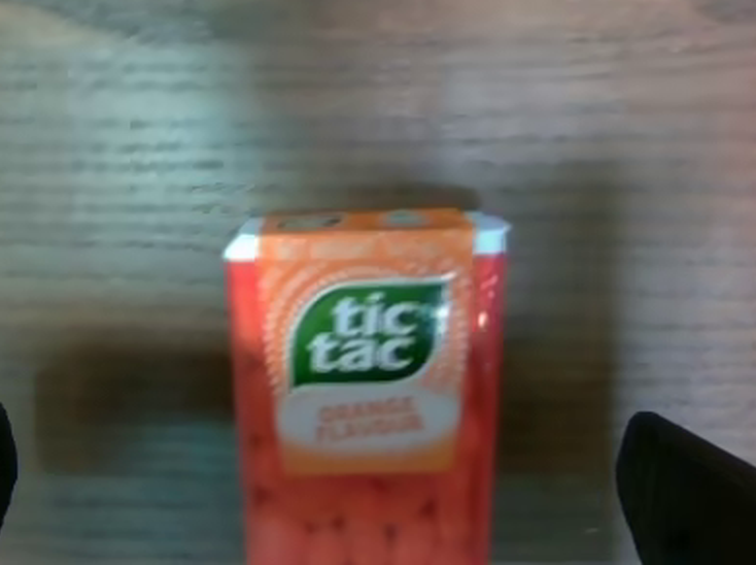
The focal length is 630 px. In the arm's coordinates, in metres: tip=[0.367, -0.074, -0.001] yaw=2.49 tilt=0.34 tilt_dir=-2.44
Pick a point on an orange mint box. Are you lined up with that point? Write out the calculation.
Orange mint box: pixel (366, 373)
Spot straight below the gripper: (304, 450)
Gap right in the picture ≈ 0.008 m
Gap up in the picture ≈ 0.015 m
Picture right, in the arm's axes = (cos(yaw), sin(yaw)) = (cos(2.49), sin(2.49)) = (-0.795, 0.606)
Picture up, in the arm's axes = (-sin(yaw), cos(yaw)) = (-0.606, -0.795)
Move = gap right × picture right + gap up × picture up = 0.008 × (-0.795, 0.606) + 0.015 × (-0.606, -0.795) = (-0.015, -0.007) m
Goal = tip + move = (0.367, -0.074) + (-0.015, -0.007) = (0.352, -0.081) m
Length of the move = √((-0.015)² + (-0.007)²) = 0.017 m
Lined up (within 0.02 m)? 0.017 < 0.02, so yes
